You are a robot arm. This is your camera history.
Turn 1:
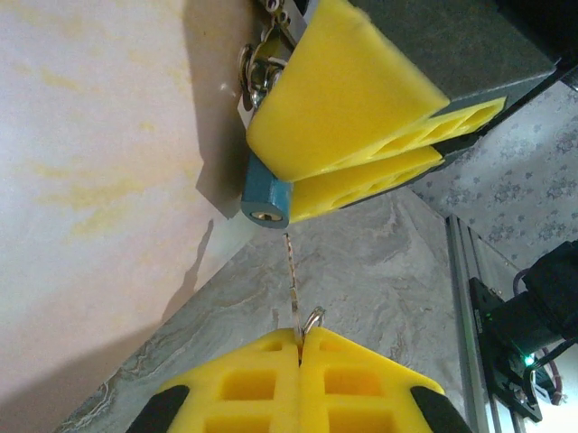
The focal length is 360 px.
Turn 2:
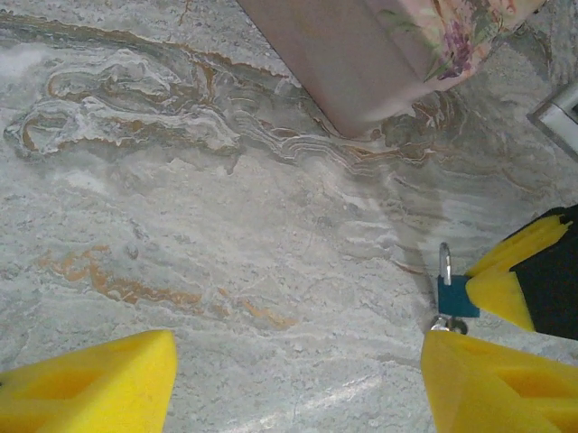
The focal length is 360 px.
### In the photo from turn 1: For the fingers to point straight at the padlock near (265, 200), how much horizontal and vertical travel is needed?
left 0.6 centimeters, then up 4.2 centimeters

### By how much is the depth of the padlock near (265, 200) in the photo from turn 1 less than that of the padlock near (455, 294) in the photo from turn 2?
14.6 centimeters

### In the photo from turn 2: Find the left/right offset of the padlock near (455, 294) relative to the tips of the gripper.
right 10.2 centimeters

